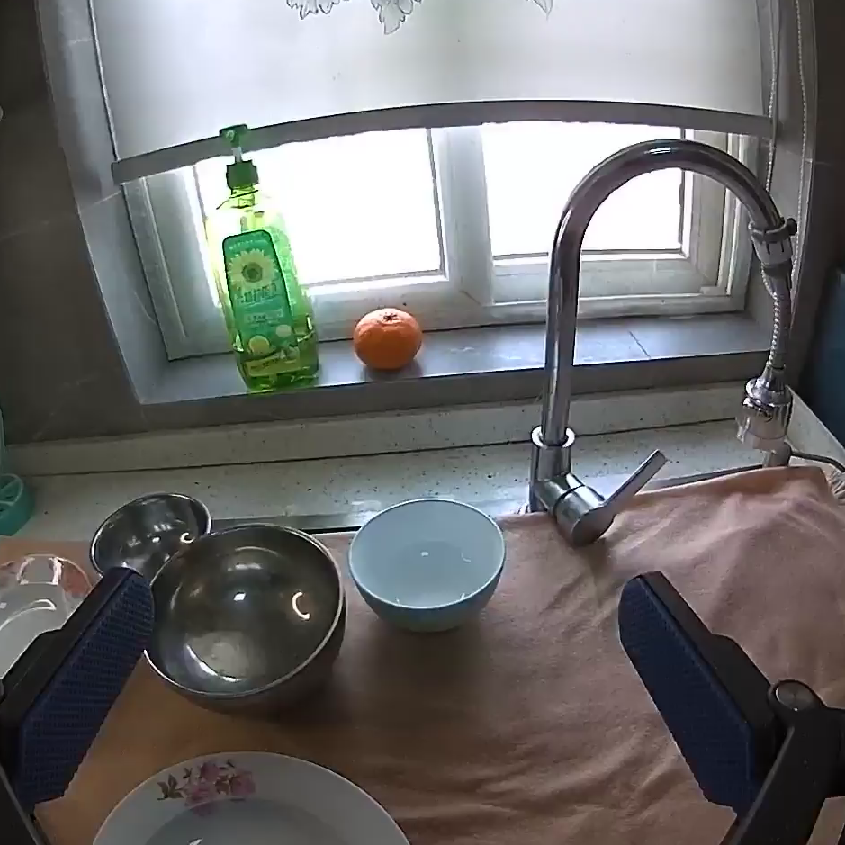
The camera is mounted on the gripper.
1. Is the breadth of the orange smaller than 10 centimetres? Reply YES or NO.
YES.
2. Now determine: the tall chrome faucet or the orange, which is farther from the camera?
orange
3. What's the z-distance of the large steel bowl at (253, 601) from the camera? Use cm. Digits only.
38.3
4. Give an estimate of the distance between the tall chrome faucet at (583, 516) and the large steel bowl at (253, 601). Use cm. Digits only.
26.2
